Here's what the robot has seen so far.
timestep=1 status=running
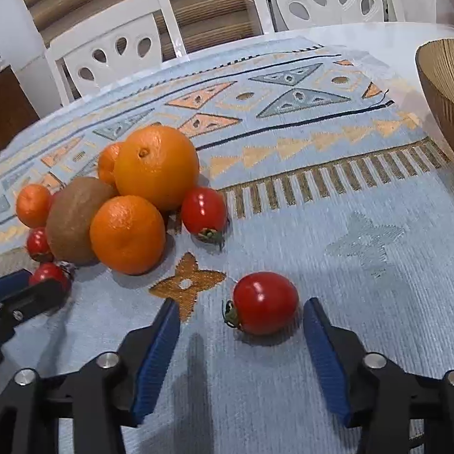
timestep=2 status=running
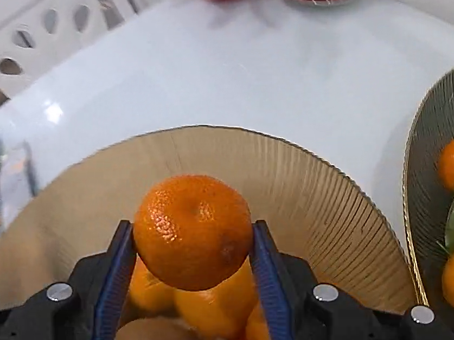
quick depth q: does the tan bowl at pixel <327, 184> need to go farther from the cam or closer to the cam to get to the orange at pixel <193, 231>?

Closer.

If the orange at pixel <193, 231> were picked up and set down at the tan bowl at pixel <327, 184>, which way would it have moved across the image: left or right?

Right.

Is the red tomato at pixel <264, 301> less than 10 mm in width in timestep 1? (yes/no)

No.

